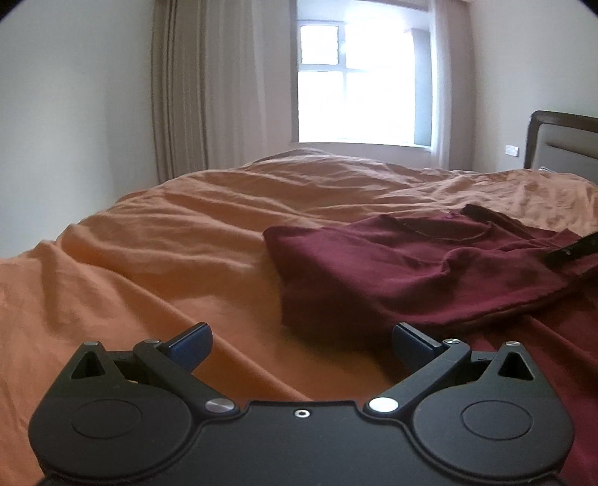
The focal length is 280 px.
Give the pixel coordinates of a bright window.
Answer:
[364, 80]

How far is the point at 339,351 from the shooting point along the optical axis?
0.169 meters

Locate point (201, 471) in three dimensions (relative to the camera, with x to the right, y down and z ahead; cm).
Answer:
(-2.0, 4.2, 3.9)

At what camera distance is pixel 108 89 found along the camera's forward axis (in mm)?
1470

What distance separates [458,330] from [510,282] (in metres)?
0.106

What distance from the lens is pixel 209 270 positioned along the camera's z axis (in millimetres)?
251

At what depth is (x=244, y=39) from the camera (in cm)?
200.0

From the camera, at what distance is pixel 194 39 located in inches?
76.56

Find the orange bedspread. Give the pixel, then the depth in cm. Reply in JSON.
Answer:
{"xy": [157, 239], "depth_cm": 28.8}

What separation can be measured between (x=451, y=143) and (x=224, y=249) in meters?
2.838

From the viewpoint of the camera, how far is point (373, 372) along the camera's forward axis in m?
0.155

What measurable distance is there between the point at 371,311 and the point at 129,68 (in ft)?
8.880

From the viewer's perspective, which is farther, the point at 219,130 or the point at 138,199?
the point at 219,130

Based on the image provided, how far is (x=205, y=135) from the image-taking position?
2.388m

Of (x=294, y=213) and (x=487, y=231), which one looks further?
(x=294, y=213)

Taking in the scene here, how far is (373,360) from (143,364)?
0.133 metres

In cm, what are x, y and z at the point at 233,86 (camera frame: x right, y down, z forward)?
(-64.4, -156.3, 220.5)

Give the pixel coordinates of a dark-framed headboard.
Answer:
[561, 142]

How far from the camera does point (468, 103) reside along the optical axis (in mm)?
2183

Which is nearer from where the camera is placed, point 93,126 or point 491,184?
point 491,184
